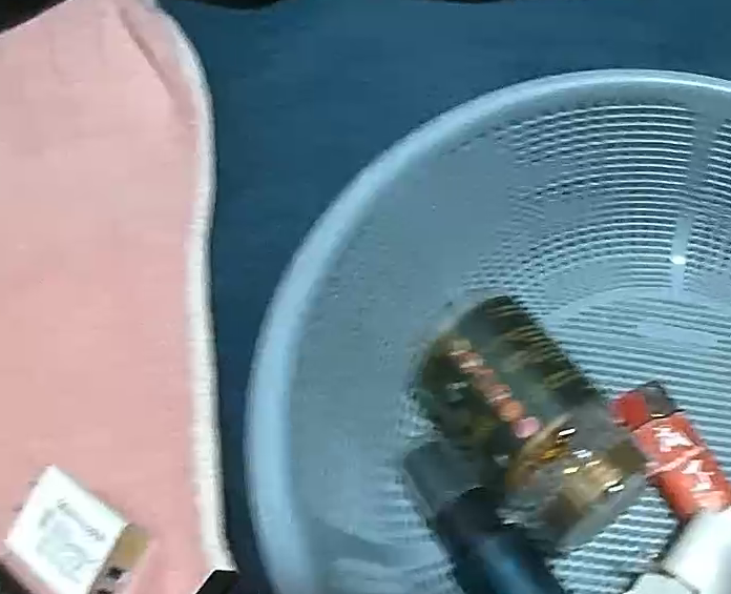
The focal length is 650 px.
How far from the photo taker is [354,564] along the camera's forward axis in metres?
0.169

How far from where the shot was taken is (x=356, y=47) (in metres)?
0.388

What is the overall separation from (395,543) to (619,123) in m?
0.175

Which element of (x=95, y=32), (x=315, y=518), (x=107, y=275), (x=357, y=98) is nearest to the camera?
(x=315, y=518)

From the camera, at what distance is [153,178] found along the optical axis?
33.6 cm

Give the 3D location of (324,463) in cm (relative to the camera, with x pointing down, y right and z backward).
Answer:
(4.6, -1.3, -18.0)

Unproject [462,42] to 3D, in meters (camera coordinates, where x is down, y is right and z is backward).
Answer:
(-0.158, 0.052, -0.378)

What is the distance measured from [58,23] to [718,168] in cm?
50.1

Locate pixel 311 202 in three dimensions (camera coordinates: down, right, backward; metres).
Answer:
(-0.046, -0.027, -0.313)

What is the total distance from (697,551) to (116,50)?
0.463 meters

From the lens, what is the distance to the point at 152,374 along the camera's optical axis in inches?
10.46

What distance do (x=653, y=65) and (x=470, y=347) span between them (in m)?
0.250

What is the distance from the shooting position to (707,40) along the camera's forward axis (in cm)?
36.0

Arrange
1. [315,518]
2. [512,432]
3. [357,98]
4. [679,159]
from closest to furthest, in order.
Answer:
[315,518], [512,432], [679,159], [357,98]

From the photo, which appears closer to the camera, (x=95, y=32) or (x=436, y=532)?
(x=436, y=532)

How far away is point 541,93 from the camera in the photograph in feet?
0.742

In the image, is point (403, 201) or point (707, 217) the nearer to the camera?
point (403, 201)

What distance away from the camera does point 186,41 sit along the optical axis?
15.33 inches

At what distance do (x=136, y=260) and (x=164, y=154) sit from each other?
0.075m

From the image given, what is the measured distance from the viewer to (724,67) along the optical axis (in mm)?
342

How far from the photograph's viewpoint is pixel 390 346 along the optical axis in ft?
0.734

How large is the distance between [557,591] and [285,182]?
22.9 centimetres
